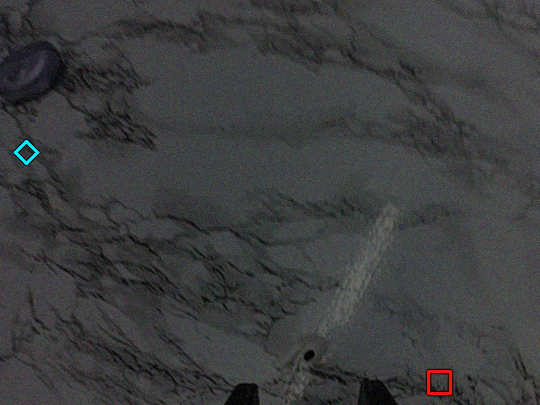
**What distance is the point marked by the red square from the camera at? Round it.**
8 inches

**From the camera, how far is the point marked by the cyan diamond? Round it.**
12 inches

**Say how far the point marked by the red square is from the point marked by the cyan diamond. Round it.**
13 inches

